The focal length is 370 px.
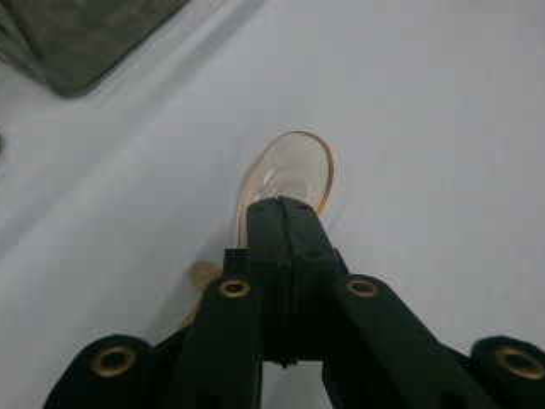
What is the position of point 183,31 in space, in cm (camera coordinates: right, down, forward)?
(-4.1, -7.9, 16.5)

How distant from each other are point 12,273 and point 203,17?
0.134m

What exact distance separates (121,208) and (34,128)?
51 mm

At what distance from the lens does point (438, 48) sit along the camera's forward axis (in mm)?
172

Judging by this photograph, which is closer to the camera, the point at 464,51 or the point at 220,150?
the point at 220,150

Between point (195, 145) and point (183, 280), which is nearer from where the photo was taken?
point (183, 280)

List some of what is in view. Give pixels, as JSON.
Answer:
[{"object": "handle", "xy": [201, 276]}, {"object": "clear amber plastic spoon", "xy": [295, 171]}]

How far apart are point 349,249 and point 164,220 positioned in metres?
0.063

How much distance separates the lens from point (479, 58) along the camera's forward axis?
0.171 metres

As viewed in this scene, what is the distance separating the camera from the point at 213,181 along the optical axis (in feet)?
0.432

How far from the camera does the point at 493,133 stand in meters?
0.153

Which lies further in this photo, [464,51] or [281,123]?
[464,51]

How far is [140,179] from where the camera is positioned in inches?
5.10

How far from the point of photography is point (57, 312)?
0.107 metres

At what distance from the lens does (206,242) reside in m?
0.121

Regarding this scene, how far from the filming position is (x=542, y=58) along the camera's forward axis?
6.86 inches

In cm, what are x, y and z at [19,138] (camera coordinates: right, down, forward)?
(-9.6, -2.5, 13.3)

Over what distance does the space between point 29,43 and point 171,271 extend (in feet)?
0.302
